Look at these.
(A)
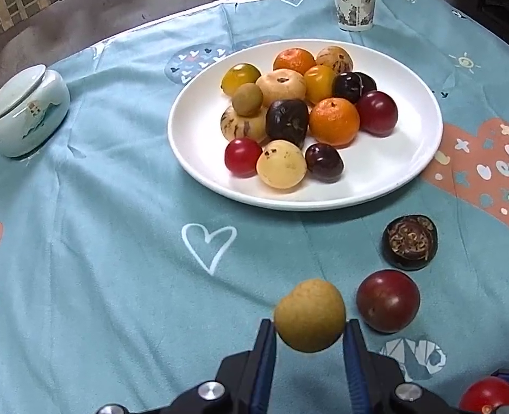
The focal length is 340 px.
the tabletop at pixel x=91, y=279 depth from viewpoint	25.2 cm.
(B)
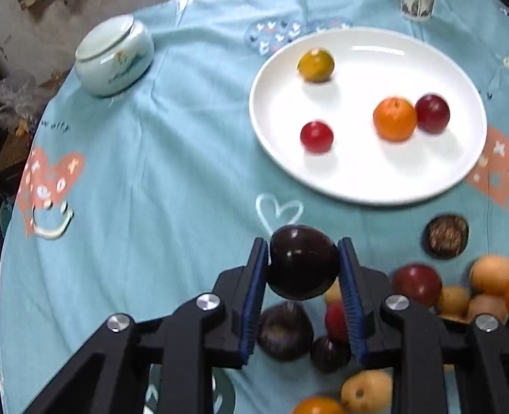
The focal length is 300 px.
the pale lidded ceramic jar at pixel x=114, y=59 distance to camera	35.9 cm.
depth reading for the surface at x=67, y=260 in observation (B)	28.9 cm.
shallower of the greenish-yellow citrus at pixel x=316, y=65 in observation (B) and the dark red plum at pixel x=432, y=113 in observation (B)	The dark red plum.
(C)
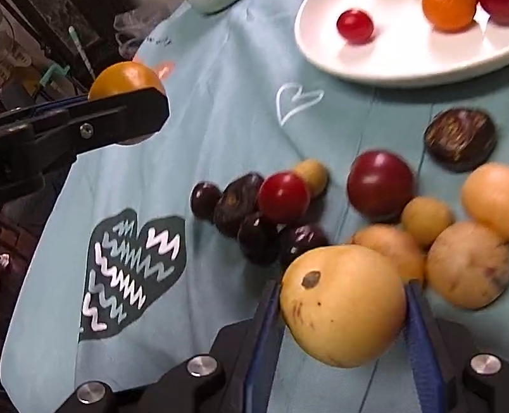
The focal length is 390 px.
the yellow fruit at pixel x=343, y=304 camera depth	9.6 cm.
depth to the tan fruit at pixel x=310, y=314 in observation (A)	10.5 cm.
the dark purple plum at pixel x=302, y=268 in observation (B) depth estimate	11.1 cm.
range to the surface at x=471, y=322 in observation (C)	16.0 cm.
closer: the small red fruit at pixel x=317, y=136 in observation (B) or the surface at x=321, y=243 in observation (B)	The surface at x=321, y=243 in observation (B).
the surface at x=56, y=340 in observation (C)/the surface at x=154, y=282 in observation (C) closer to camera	The surface at x=154, y=282 in observation (C).
